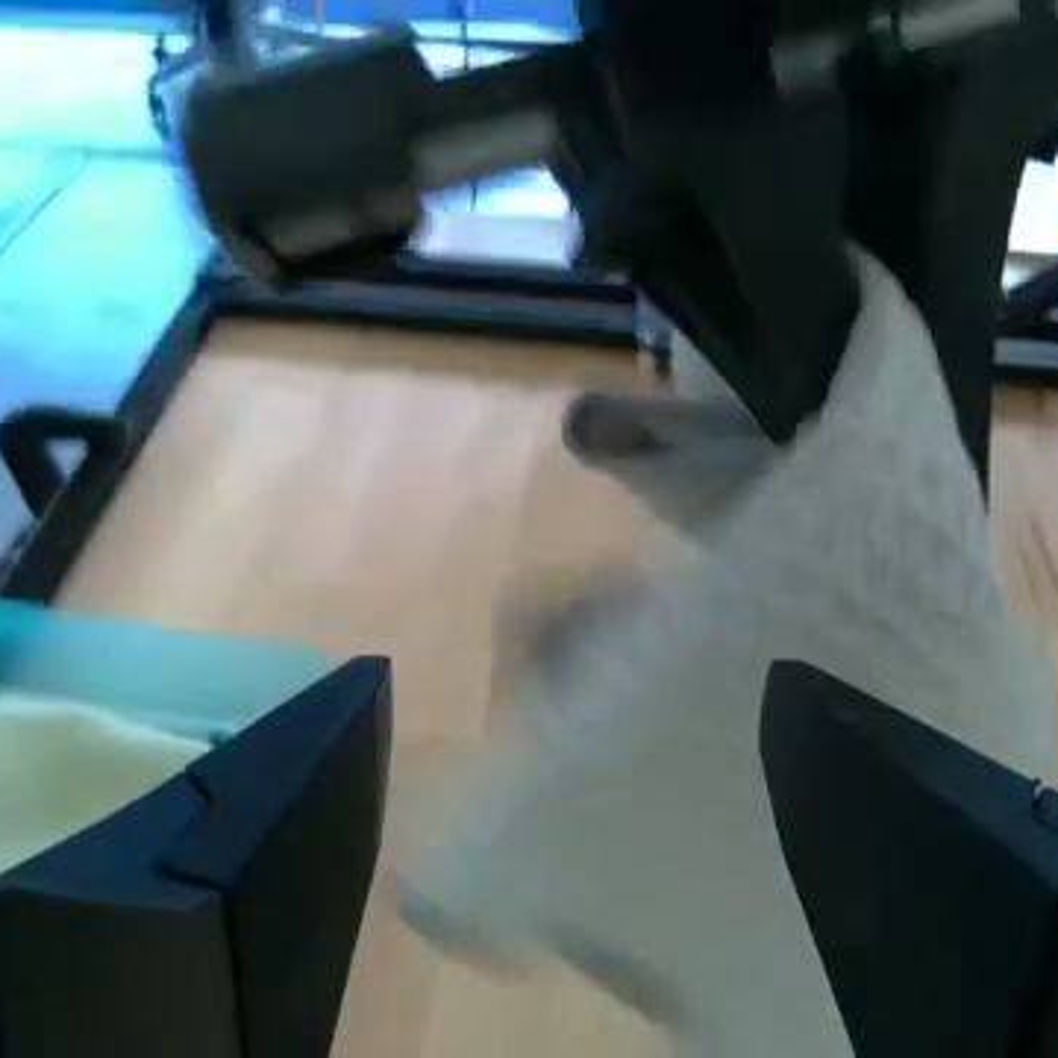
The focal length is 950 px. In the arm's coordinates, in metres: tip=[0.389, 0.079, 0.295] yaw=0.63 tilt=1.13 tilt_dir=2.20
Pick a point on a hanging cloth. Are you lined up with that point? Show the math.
Hanging cloth: pixel (786, 636)
Where the gripper would land if lowered straight down: below the picture
Gap right in the picture ≈ 0.032 m
Gap up in the picture ≈ 0.026 m
Picture right, in the arm's axes = (cos(yaw), sin(yaw)) = (cos(0.63), sin(0.63)) = (0.808, 0.589)
Picture up, in the arm's axes = (-sin(yaw), cos(yaw)) = (-0.589, 0.808)
Move = gap right * picture right + gap up * picture up = 0.032 * (0.808, 0.589) + 0.026 * (-0.589, 0.808) = (0.011, 0.040) m
Target = tip + move = (0.389, 0.079) + (0.011, 0.040) = (0.400, 0.119) m
Distance to move = sqrt(0.011^2 + 0.040^2) = 0.041 m
Lined up (within 0.02 m)? 0.041 >= 0.02, so no
